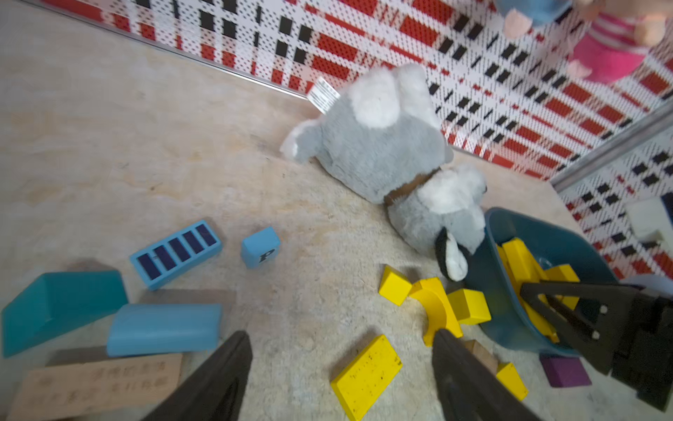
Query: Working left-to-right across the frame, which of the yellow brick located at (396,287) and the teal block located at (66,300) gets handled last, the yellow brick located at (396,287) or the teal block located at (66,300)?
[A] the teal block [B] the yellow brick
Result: B
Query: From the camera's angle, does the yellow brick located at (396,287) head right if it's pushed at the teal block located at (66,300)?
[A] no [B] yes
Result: A
